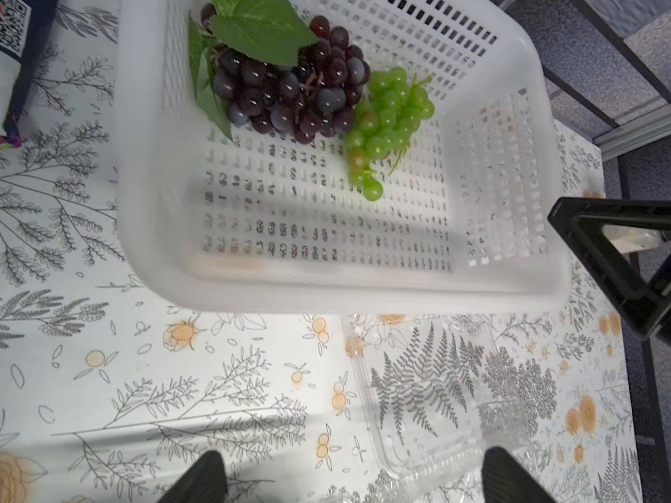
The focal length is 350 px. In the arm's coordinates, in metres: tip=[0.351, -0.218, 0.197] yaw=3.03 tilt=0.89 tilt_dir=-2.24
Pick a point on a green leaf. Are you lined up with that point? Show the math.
Green leaf: pixel (256, 24)
Where the gripper would land if it went straight down: (208, 401)
Gap right in the picture ≈ -0.004 m
Gap up in the picture ≈ 0.237 m
Picture right, in the arm's axes = (cos(yaw), sin(yaw)) = (cos(3.03), sin(3.03)) = (-0.994, 0.111)
Picture up, in the arm's axes = (-sin(yaw), cos(yaw)) = (-0.111, -0.994)
Move = gap right * picture right + gap up * picture up = -0.004 * (-0.994, 0.111) + 0.237 * (-0.111, -0.994) = (-0.022, -0.236) m
Target = tip + move = (0.351, -0.218) + (-0.022, -0.236) = (0.329, -0.454) m
Length of the move = sqrt((-0.022)^2 + (-0.236)^2) = 0.237 m
Lined up (within 0.02 m)? 0.237 >= 0.02, so no
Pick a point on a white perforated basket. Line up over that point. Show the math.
White perforated basket: pixel (249, 228)
Where the gripper would land if it went straight down: (208, 401)
Gap right in the picture ≈ 0.018 m
Gap up in the picture ≈ 0.121 m
Picture right, in the arm's axes = (cos(yaw), sin(yaw)) = (cos(3.03), sin(3.03)) = (-0.994, 0.111)
Picture up, in the arm's axes = (-sin(yaw), cos(yaw)) = (-0.111, -0.994)
Move = gap right * picture right + gap up * picture up = 0.018 * (-0.994, 0.111) + 0.121 * (-0.111, -0.994) = (-0.031, -0.118) m
Target = tip + move = (0.351, -0.218) + (-0.031, -0.118) = (0.320, -0.336) m
Length of the move = sqrt((-0.031)^2 + (-0.118)^2) = 0.122 m
Lined up before moving (within 0.02 m)? 0.122 >= 0.02, so no
